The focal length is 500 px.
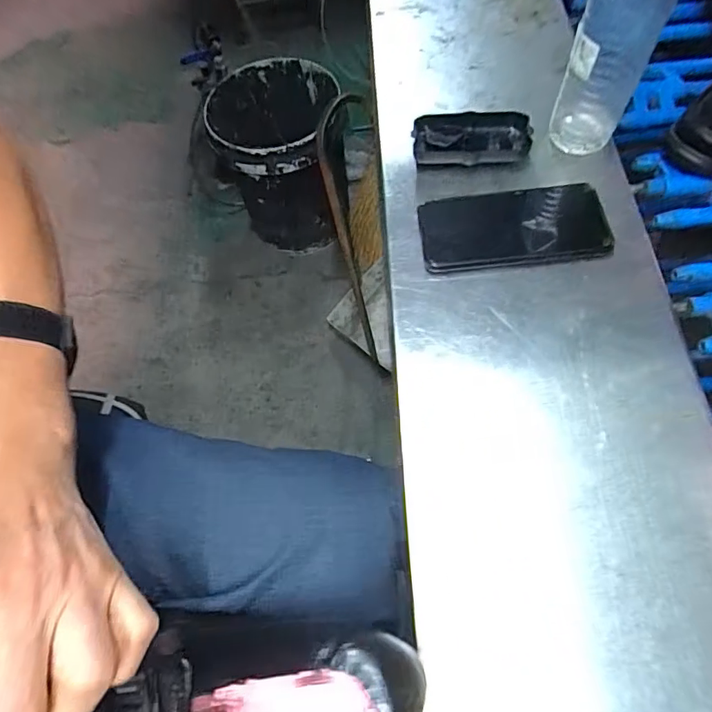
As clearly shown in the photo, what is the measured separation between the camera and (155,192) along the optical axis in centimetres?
155.9

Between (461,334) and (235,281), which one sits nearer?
(461,334)

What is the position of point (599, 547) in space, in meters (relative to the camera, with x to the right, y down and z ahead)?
(0.165, 0.130, 0.336)

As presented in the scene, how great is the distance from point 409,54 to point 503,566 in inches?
22.25

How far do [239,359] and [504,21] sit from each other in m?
0.93

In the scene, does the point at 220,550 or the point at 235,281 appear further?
the point at 235,281

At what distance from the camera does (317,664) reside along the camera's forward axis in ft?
0.79

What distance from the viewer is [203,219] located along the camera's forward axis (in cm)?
150.1

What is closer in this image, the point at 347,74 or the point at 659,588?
the point at 659,588

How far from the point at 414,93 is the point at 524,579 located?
1.666 ft

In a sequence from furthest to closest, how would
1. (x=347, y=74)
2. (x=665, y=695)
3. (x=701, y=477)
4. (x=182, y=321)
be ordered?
(x=182, y=321)
(x=347, y=74)
(x=701, y=477)
(x=665, y=695)

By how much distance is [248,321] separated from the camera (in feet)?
4.29

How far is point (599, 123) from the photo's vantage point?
1.566 feet

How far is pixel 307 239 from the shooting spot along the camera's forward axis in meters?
1.35

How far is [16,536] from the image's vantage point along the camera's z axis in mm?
202

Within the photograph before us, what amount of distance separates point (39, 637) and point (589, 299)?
16.68 inches

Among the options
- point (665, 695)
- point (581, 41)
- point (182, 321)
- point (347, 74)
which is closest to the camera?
point (665, 695)

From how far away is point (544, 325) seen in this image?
16.38 inches

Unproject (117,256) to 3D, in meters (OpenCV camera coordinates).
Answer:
(-0.675, -0.282, 1.407)

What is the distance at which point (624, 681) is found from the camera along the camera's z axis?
0.30 meters

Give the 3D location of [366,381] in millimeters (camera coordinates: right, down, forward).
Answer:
(24, 61, 1170)

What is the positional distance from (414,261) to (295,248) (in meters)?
0.98

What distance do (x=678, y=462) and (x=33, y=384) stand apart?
410 mm
